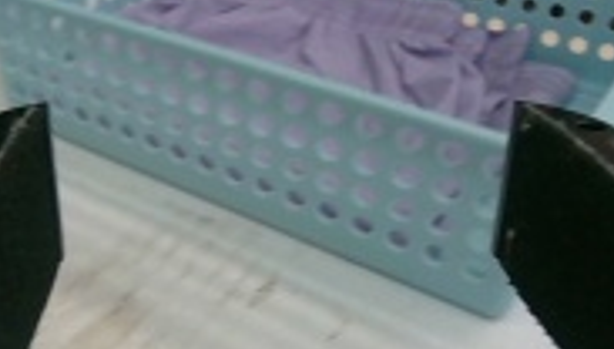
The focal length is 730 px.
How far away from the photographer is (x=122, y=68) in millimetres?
306

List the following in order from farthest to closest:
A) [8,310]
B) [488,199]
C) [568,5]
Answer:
[568,5], [488,199], [8,310]

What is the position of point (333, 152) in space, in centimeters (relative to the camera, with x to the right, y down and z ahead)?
(0.9, -0.8, 27.2)

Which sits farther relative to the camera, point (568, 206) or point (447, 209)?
point (447, 209)

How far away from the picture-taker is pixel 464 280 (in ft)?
0.892

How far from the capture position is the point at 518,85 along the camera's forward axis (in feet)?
1.274

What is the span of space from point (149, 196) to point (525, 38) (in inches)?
8.74

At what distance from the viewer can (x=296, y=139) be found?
27.8cm

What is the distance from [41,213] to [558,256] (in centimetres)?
7.0

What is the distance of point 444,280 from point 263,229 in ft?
0.261

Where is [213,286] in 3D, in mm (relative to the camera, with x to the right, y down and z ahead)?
(-37, 44, 285)

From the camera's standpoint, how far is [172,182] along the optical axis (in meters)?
0.331

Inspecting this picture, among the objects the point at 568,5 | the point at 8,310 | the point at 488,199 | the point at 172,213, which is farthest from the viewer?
the point at 568,5

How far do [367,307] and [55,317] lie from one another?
0.119 meters

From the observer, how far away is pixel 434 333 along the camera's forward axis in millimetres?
271

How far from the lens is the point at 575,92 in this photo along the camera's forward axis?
395 mm

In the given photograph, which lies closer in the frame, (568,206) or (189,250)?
(568,206)

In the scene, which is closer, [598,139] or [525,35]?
[598,139]

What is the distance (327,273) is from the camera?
0.962ft

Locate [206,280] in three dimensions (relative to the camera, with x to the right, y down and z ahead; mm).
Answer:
(-41, 42, 288)

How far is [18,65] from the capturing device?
0.342 metres

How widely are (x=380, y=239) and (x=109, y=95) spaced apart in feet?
0.441

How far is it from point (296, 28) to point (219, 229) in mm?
153
